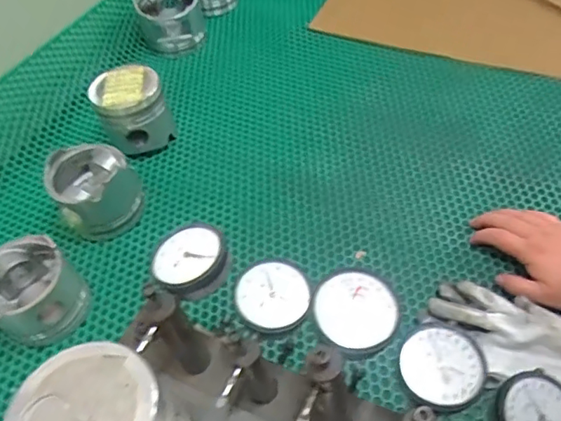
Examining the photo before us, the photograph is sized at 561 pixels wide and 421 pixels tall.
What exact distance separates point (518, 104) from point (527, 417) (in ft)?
2.21

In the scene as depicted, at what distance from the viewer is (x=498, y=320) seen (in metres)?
0.54

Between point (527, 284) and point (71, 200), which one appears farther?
point (71, 200)

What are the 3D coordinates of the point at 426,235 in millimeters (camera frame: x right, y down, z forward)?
(186, 32, 672)

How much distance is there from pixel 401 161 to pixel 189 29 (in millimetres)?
473

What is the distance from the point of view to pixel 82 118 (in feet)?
2.46

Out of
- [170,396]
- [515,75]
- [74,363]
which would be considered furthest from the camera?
[515,75]

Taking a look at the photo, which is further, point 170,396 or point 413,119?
point 413,119

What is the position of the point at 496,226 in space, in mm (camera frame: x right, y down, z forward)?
(257, 19, 626)

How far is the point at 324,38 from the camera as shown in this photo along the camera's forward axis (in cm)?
107.8

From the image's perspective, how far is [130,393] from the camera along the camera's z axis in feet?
1.06

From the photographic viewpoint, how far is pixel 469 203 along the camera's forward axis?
705mm

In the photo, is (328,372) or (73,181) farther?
(73,181)

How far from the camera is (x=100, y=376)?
1.098 feet

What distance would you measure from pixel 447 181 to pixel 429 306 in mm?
231

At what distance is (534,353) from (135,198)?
20.57 inches

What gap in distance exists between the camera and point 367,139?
0.82 m

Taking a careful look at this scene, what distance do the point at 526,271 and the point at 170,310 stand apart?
0.43 m

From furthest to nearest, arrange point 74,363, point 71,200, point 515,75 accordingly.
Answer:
point 515,75 > point 71,200 > point 74,363

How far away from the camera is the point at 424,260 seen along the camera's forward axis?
64.3 centimetres

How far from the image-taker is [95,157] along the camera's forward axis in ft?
2.30

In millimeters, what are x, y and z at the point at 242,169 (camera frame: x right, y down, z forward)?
(-55, -60, 786)

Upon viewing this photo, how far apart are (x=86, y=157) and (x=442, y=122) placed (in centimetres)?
53.3
